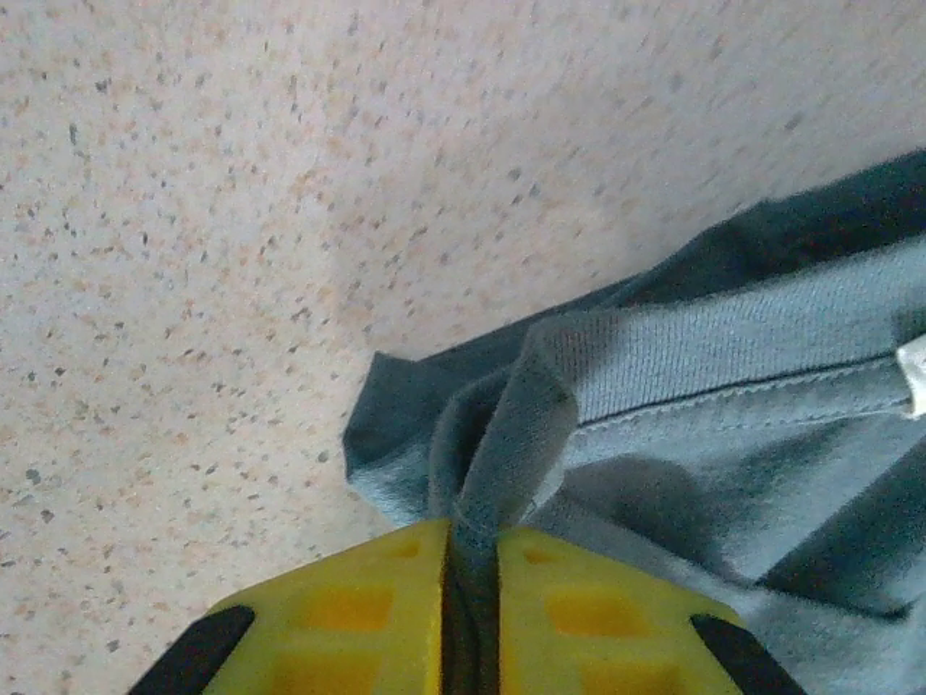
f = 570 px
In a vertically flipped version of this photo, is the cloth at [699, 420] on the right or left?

Right

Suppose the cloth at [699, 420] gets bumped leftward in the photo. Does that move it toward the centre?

Yes

